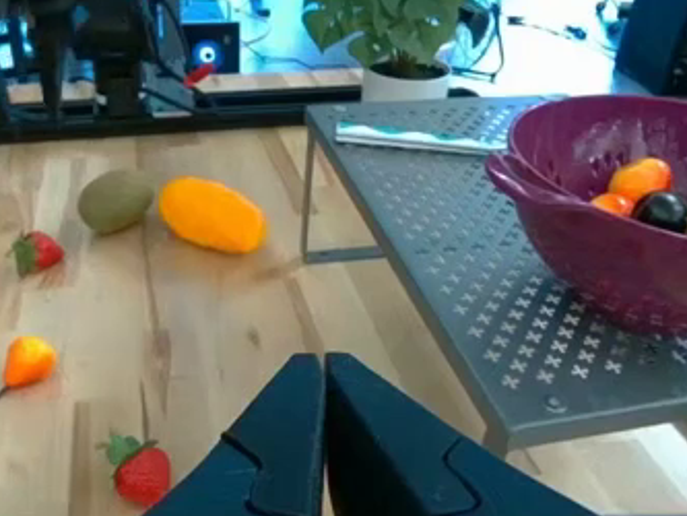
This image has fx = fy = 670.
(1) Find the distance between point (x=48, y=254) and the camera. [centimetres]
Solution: Around 52.9 centimetres.
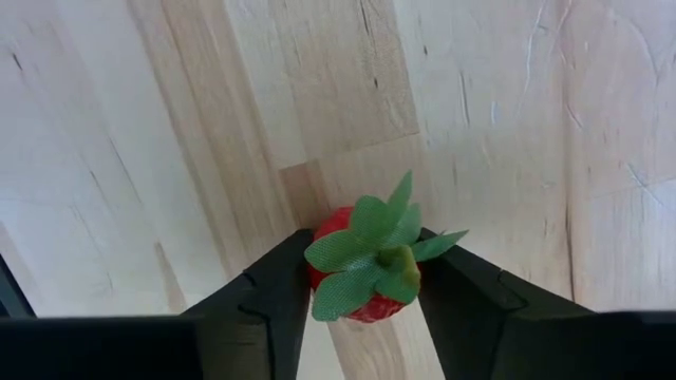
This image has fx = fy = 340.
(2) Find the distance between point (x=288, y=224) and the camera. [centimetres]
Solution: Around 10.8 centimetres.
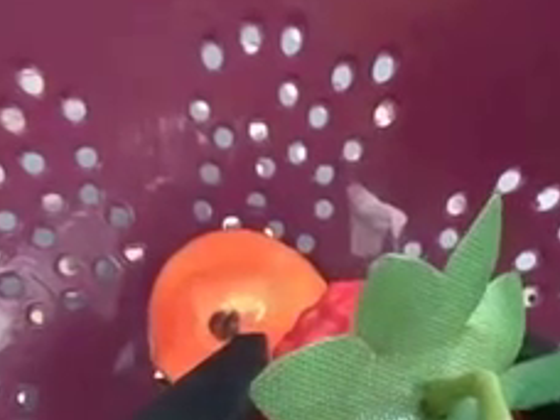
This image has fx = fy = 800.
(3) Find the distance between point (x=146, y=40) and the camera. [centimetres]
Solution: Around 11.2 centimetres.
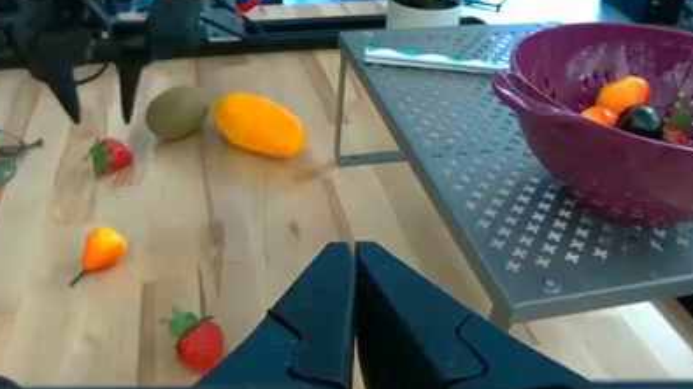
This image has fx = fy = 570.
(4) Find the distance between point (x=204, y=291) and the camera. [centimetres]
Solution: Around 43.2 centimetres.
